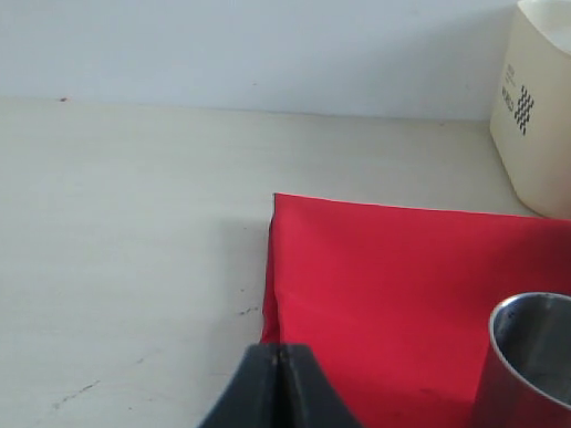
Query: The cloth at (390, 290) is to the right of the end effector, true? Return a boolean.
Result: true
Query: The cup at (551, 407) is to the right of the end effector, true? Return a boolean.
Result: true
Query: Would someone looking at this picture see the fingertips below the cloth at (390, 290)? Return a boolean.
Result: True.
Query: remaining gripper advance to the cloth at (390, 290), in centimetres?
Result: 25.0 cm along the approach axis.
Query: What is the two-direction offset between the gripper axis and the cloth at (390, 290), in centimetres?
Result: The gripper should go 8.0 cm right and 9.9 cm down.
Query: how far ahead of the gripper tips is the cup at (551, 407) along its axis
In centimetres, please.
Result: Roughly 9.1 cm.
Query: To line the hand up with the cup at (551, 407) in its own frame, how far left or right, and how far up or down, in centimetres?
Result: To center the cup at (551, 407) on the tool axis, the gripper moves 11.4 cm right and 7.6 cm down.
